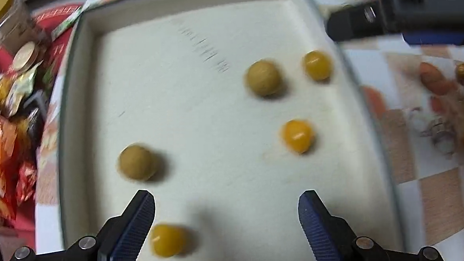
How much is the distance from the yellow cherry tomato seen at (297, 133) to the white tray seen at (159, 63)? The distance is about 124 millimeters.
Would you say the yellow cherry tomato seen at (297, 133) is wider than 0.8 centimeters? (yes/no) Yes.
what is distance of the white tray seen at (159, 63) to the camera Approximately 193 millimeters.
